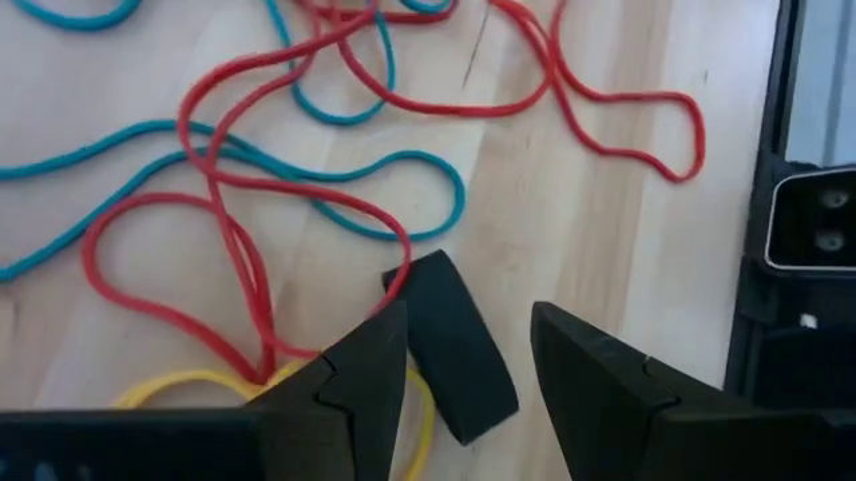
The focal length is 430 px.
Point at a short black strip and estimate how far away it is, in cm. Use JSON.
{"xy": [448, 349], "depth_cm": 12.0}
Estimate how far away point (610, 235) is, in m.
0.17
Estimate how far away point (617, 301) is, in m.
0.17
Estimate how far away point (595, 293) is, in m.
0.16
